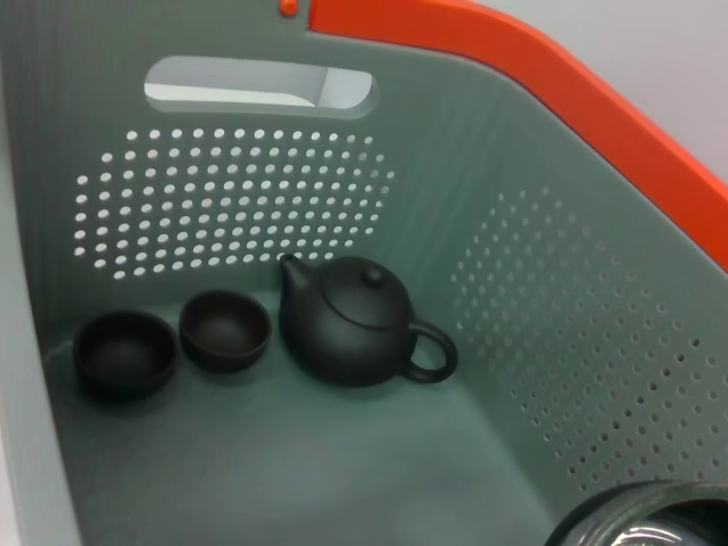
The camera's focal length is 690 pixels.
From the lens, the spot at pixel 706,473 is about 31 cm away.
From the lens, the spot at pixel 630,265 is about 33 cm away.
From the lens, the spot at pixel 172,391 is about 38 cm away.
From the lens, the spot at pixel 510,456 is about 42 cm away.
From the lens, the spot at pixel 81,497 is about 32 cm away.
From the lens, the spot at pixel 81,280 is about 36 cm away.
